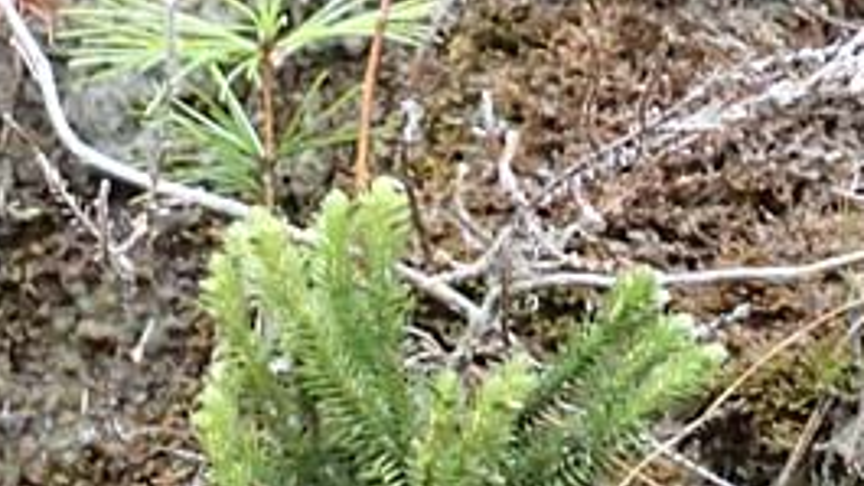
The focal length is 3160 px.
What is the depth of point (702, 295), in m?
0.538
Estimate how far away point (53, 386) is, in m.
0.556
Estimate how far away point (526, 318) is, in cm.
53.7
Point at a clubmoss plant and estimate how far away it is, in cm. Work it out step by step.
Location: (405, 432)
Endpoints: (197, 425), (705, 379)
Span in the image = sqrt((705 - 197)^2 + (425 - 379)^2) = 510 px
Actual span ≈ 8.0 cm
Distance from the camera = focal length * actual span / span in the image = 3160 * 8.0 / 510 = 49.6 cm
